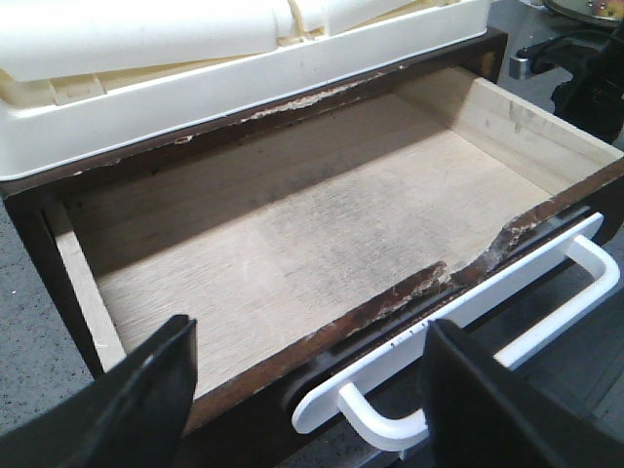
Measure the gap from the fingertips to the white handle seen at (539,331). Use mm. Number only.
148

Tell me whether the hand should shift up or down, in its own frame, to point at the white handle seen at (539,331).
down

